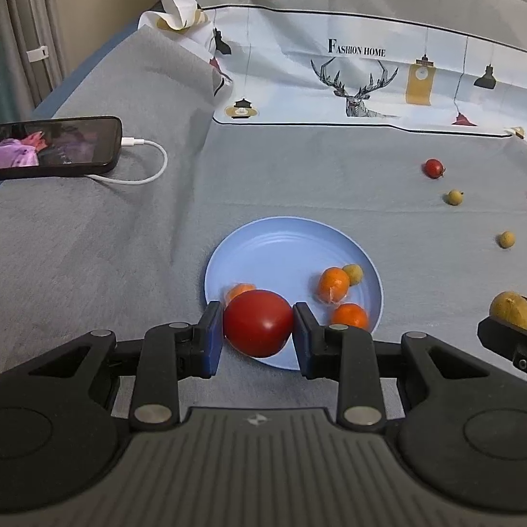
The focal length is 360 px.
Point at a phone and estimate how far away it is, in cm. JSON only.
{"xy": [71, 146], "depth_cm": 28.7}
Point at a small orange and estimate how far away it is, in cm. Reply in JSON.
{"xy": [348, 313], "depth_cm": 34.8}
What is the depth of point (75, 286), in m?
0.235
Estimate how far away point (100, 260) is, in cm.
26.5
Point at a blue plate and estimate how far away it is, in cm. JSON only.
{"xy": [282, 255], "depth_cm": 42.1}
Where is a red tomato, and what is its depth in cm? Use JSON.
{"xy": [258, 319], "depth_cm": 13.5}
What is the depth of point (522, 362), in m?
0.124
